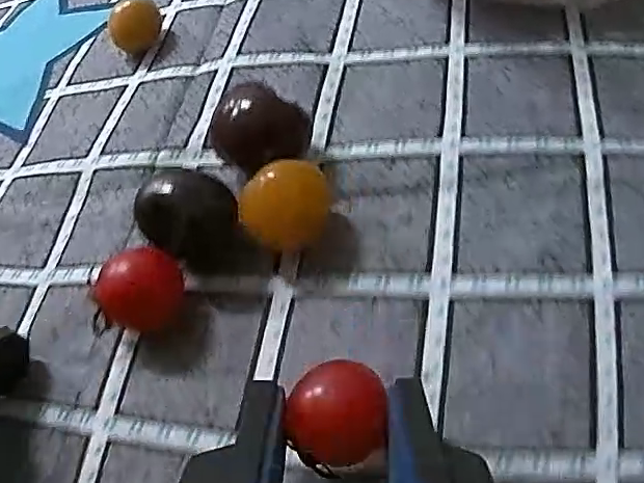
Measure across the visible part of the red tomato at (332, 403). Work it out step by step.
Actual size ≈ 2.1 cm
Endpoints: (319, 364), (353, 467)
Size in the image = √((353 - 319)² + (467 - 364)²) = 108 px
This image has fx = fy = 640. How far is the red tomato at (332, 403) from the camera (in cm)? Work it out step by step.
Depth = focal length · actual size / size in the image = 640 · 2.1 / 108 = 12.4 cm
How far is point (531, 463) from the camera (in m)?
0.12
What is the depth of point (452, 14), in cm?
20.9
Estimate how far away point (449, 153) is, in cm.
17.5
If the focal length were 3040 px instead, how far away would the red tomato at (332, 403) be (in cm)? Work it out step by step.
Depth = focal length · actual size / size in the image = 3040 · 2.1 / 108 = 59.1 cm
